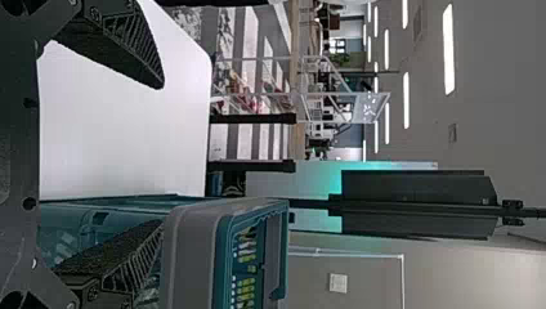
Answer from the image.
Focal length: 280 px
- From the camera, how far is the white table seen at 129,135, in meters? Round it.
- Estimated at 0.46 m.
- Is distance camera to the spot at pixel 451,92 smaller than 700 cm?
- Yes.
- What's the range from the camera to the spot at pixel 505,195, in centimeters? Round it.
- Estimated at 261 cm.
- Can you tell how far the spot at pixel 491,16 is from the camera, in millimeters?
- I'd say 3129 mm.
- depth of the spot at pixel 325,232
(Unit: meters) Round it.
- Depth: 2.13 m.
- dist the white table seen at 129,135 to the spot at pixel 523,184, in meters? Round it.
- Approximately 3.15 m.
